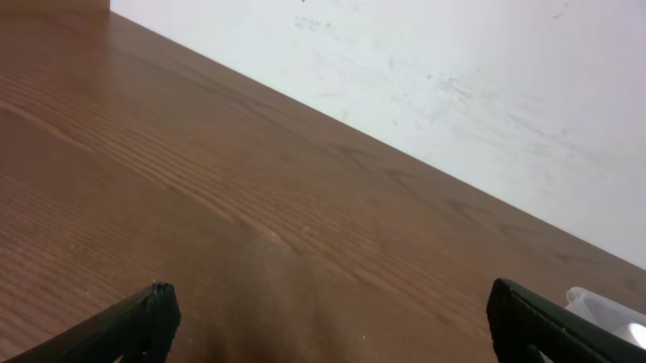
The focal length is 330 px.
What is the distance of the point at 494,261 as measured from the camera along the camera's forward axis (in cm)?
44.7

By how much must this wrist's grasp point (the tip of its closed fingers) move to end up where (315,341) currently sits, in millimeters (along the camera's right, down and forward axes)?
(-8, 94, 166)

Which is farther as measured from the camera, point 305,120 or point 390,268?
point 305,120

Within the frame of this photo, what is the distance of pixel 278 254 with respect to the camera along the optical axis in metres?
0.316

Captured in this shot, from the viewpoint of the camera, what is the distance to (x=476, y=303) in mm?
370

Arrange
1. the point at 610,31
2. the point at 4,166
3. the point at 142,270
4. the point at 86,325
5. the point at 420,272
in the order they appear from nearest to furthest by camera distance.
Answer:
1. the point at 86,325
2. the point at 142,270
3. the point at 4,166
4. the point at 420,272
5. the point at 610,31

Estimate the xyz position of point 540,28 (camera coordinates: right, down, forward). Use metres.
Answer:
(0.313, -0.225, 0.474)

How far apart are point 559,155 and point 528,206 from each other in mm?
108

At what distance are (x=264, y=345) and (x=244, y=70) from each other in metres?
0.510

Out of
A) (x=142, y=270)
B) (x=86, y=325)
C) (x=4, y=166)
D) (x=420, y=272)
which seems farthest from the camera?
(x=420, y=272)

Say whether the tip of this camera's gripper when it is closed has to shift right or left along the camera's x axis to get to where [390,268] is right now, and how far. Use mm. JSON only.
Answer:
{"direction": "right", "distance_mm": 71}

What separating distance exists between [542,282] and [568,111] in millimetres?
275

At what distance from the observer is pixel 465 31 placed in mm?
499

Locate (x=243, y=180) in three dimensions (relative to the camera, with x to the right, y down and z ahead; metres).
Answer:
(-0.096, -0.002, 0.383)

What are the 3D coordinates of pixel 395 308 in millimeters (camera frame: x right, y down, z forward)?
(67, 123, 320)

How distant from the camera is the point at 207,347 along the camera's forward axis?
0.746ft

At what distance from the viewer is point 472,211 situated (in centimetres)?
54.0

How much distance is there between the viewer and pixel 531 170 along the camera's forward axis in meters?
0.577

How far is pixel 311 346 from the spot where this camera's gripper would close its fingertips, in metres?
0.189

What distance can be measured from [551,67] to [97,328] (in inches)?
24.18

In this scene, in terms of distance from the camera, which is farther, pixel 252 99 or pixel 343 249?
pixel 252 99

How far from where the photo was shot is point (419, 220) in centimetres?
45.7

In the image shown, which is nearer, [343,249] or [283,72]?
[343,249]

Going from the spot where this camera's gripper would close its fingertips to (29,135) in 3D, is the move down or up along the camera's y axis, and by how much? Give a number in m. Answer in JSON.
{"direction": "up", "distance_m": 0.079}

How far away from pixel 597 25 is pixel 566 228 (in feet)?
1.159

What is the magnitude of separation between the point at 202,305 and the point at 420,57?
1.572 feet

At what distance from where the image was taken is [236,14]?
570 millimetres
